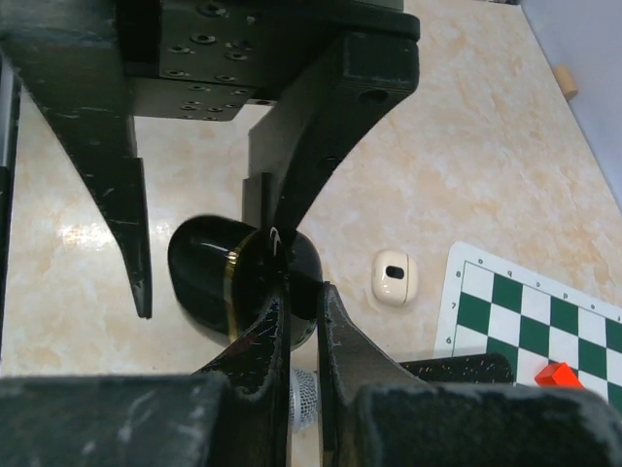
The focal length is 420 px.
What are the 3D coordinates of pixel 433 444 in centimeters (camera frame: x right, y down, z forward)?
(0.9, 1.6, 3.1)

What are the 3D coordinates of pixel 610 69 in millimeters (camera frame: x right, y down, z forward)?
(428, -234, 586)

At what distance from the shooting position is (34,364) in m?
0.32

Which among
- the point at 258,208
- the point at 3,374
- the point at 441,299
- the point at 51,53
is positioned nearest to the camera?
the point at 51,53

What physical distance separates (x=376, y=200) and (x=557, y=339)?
0.25 meters

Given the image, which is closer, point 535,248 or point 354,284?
point 354,284

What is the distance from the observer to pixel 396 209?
18.23 inches

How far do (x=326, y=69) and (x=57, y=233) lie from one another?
1.134 feet

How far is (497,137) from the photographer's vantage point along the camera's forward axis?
0.55 metres

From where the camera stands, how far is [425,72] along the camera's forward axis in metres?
0.57

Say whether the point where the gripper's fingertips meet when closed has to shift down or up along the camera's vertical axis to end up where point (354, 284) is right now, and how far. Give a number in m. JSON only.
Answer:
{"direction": "down", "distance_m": 0.029}

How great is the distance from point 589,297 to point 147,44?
539mm

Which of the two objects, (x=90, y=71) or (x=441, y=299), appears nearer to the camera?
(x=90, y=71)

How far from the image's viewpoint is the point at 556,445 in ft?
0.10

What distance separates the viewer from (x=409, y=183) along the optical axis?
1.586 feet

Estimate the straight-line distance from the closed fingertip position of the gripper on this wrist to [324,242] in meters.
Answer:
0.28

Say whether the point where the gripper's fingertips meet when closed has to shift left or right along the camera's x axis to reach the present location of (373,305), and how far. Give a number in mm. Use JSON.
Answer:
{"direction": "right", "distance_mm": 62}

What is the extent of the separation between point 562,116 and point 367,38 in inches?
24.98

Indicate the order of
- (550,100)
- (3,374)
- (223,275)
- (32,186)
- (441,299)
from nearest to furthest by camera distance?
(223,275)
(3,374)
(32,186)
(441,299)
(550,100)

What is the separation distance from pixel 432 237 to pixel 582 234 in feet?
0.71

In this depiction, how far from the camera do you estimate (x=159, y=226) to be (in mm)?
390

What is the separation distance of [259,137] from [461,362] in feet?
1.01

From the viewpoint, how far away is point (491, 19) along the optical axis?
0.66m

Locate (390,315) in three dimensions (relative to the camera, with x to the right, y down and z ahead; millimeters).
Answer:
(78, 81, 411)

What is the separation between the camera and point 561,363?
435 mm

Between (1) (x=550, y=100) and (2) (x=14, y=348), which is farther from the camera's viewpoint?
(1) (x=550, y=100)

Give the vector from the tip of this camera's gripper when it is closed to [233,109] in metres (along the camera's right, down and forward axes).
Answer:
(-0.028, -0.068, 0.008)
